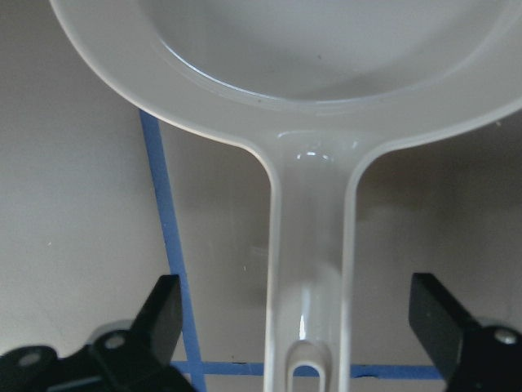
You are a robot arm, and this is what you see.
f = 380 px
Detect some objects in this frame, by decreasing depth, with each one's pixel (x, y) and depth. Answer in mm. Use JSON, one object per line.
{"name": "blue tape", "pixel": [379, 371], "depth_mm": 233}
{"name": "blue tape", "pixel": [149, 123], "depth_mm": 208}
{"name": "white plastic pan", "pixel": [317, 91], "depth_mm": 190}

